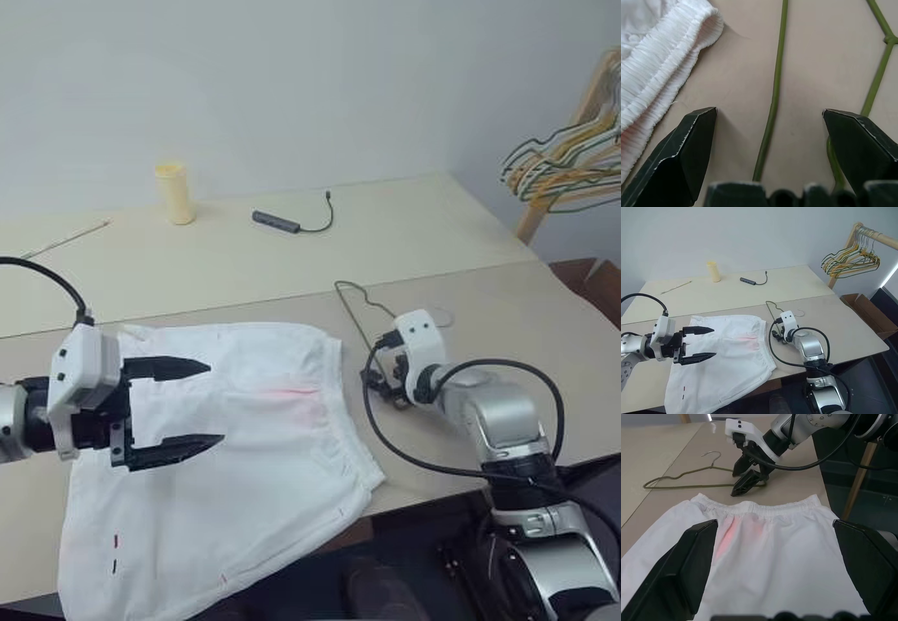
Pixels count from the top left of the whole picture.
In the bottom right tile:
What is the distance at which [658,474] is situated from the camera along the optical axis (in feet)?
1.473

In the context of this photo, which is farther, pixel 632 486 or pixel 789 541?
pixel 632 486

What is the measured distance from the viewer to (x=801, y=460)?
420 millimetres

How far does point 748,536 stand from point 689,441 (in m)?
0.474

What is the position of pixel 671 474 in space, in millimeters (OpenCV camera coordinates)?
(-224, -111, 444)

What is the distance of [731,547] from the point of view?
25.7cm

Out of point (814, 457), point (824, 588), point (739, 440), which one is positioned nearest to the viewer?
point (824, 588)

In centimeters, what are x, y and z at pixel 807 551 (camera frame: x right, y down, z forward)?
(6.7, 4.7, 24.5)

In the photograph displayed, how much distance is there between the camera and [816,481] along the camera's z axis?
35.9 centimetres

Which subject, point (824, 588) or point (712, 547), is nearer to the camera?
point (712, 547)

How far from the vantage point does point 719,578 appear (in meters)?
0.227

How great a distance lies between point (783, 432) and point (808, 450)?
0.178 m

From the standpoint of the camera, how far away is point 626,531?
321mm

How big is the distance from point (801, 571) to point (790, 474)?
8.99 inches

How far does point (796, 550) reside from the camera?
0.814 feet

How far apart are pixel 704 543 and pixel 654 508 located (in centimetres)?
33.6

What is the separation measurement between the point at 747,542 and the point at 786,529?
6.3 cm

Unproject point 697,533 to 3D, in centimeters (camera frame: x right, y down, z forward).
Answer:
(-2.7, 0.7, 7.7)

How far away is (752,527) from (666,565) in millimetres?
220

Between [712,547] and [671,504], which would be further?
[671,504]

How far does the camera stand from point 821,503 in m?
0.317

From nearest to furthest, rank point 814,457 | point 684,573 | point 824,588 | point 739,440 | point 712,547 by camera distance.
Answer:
point 684,573 → point 712,547 → point 824,588 → point 739,440 → point 814,457

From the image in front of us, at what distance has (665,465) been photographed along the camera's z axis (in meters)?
0.480
